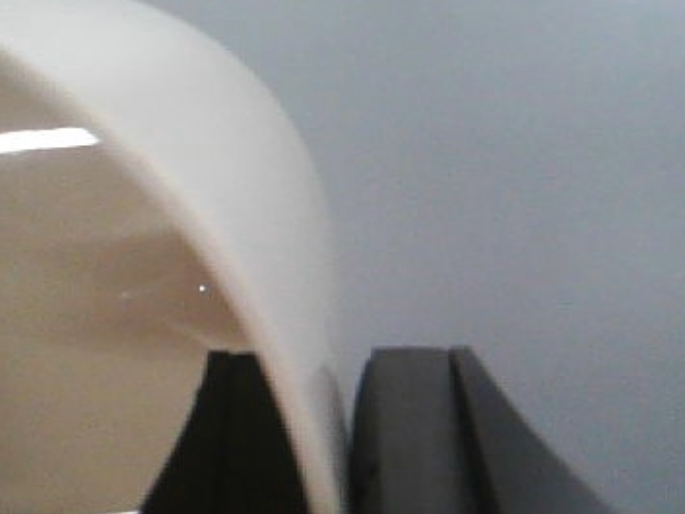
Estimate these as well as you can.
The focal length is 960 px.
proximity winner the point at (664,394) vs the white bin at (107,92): white bin at (107,92)
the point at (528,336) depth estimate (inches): 44.6
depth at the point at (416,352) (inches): 4.4
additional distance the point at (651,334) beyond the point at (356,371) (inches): 31.8
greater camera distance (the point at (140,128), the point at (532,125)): point at (532,125)
